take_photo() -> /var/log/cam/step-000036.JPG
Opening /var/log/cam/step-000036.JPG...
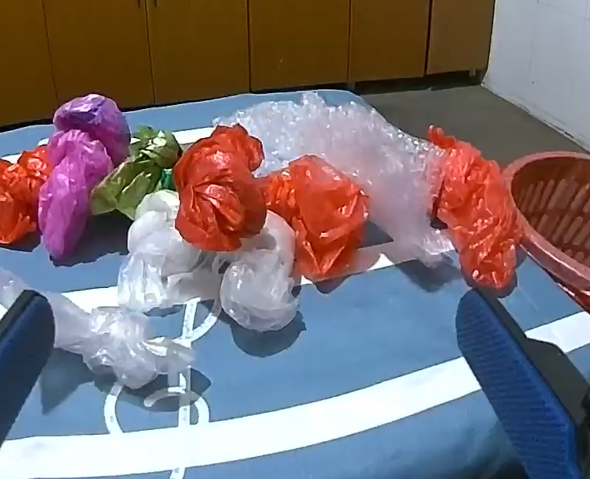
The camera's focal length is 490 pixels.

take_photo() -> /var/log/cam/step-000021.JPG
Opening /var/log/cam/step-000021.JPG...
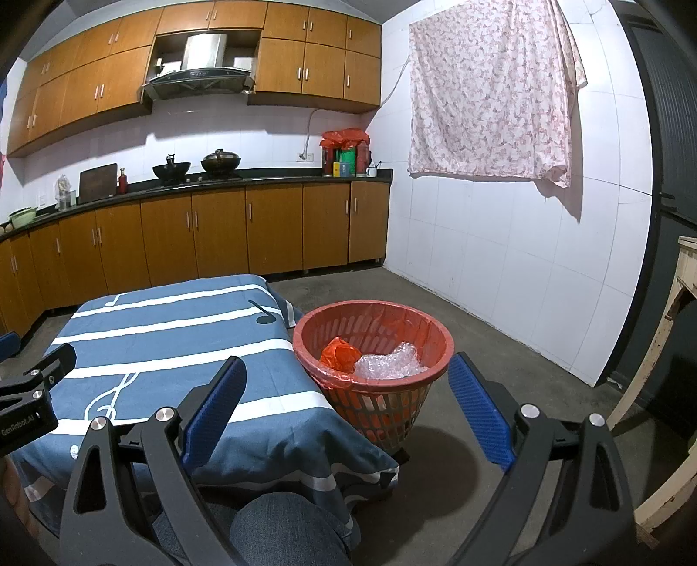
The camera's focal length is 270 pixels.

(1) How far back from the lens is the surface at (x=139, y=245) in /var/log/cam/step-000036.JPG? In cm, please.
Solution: 34.0cm
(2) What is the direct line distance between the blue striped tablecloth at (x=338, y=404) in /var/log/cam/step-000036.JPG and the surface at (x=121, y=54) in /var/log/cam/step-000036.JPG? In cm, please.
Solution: 166.1cm
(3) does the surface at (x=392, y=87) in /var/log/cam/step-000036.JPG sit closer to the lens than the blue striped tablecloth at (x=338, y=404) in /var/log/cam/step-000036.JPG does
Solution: no
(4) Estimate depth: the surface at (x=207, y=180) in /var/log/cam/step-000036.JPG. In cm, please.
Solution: 30.5cm
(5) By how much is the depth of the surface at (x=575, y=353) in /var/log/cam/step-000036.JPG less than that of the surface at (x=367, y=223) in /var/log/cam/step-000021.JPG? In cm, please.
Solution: 186.7cm
